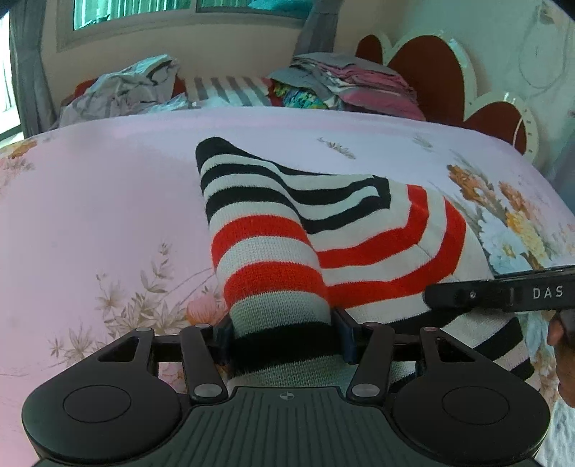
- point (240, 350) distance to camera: 11 cm
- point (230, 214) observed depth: 16 cm
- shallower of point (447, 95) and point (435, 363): point (435, 363)
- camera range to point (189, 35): 112 cm
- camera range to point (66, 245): 18 cm
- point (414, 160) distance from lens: 40 cm
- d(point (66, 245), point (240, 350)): 19 cm
